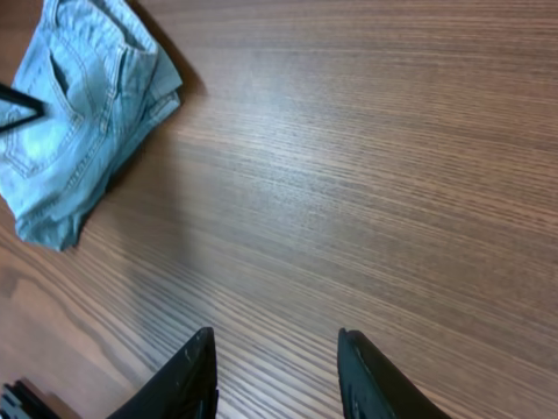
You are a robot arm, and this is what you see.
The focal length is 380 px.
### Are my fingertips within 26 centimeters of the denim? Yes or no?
No.

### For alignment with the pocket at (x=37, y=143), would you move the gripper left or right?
left

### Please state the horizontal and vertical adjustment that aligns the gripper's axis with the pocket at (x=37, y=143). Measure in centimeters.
28.5 left, 3.9 down

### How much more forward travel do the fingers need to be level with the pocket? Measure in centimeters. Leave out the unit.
34.4

